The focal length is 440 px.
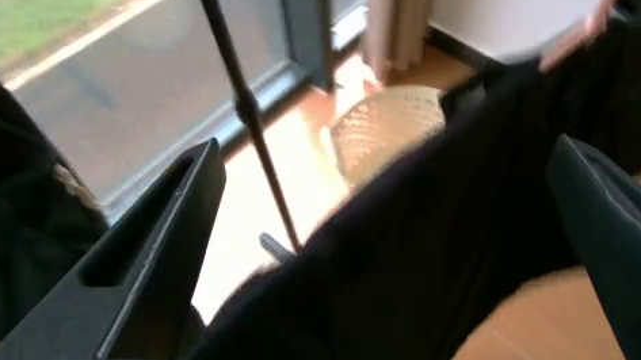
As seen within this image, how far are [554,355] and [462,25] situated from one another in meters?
1.162

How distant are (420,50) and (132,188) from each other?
3.733 ft

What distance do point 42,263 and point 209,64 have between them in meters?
1.180

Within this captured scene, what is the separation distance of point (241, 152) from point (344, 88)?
18.22 inches

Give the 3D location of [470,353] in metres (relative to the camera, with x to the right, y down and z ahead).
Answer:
(0.418, 0.483, 1.196)

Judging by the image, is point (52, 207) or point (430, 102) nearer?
point (52, 207)

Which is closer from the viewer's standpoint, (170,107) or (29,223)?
(29,223)

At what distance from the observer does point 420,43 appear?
1638mm

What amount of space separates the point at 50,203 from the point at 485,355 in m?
1.165

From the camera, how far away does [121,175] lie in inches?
55.81

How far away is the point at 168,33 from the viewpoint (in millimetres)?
1236

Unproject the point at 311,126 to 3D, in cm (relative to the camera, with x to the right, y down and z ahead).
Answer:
(-3.1, -19.9, 163.8)

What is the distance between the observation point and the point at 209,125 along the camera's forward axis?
5.103 ft

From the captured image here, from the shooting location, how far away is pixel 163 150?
1479mm

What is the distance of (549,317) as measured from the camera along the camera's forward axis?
1.223 meters

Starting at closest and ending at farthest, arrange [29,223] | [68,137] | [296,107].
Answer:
[29,223]
[68,137]
[296,107]

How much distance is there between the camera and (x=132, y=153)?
140.1 centimetres

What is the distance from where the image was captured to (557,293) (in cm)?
125.2

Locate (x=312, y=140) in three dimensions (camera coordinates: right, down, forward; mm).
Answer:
(-26, -146, 1607)

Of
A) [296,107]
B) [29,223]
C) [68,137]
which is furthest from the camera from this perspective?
[296,107]

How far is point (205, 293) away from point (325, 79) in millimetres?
851

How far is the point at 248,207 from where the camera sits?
4.854 feet

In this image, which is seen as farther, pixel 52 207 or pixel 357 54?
pixel 357 54
